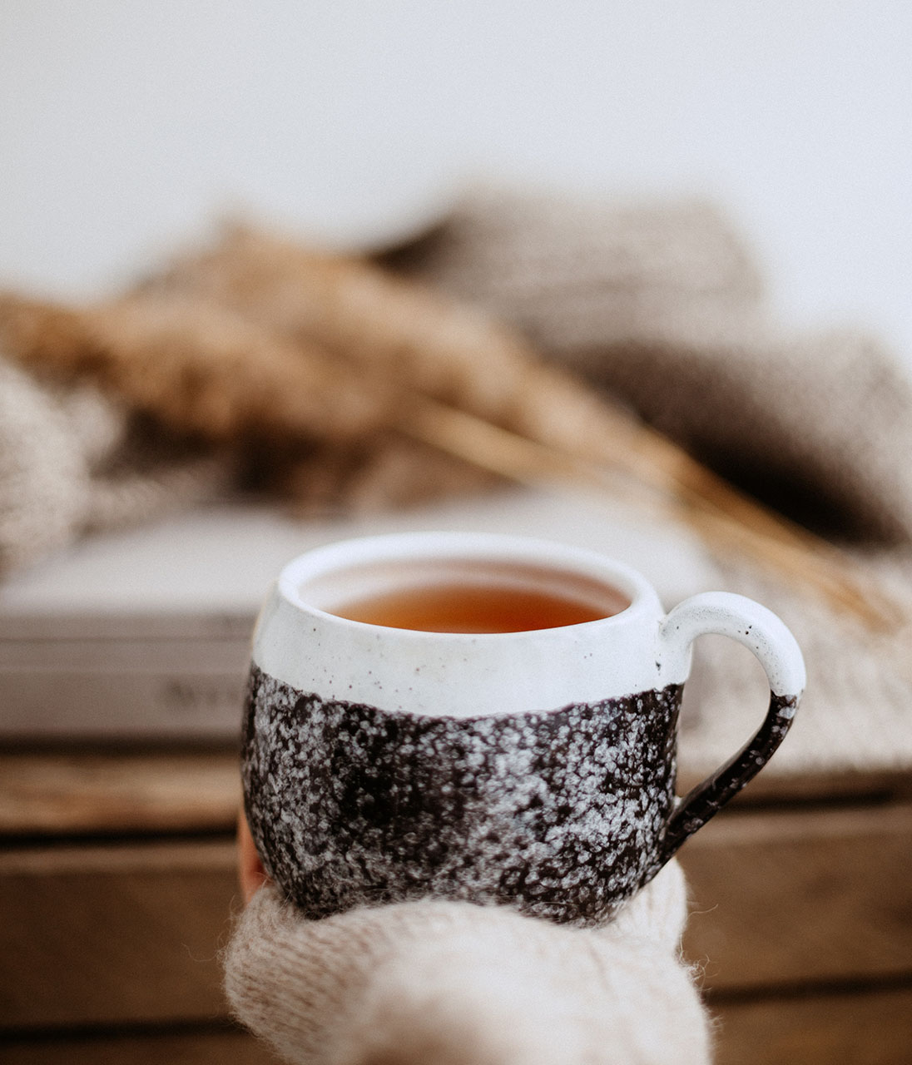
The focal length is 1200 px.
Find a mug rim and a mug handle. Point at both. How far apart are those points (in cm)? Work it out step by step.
Mug rim: at (462, 552), depth ≈ 30.0 cm
Mug handle: at (781, 695), depth ≈ 25.4 cm
Difference in the image plane ≈ 7.4 cm
Depth difference = 30.0 - 25.4 = 4.6 cm
Distance = √(difference in the image plane² + depth difference²) = √(7.4² + 4.6²) = 8.7 cm
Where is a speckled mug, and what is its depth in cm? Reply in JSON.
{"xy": [481, 733], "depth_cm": 23.7}
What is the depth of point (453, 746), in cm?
23.8
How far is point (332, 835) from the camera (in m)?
0.24
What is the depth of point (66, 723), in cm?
39.2
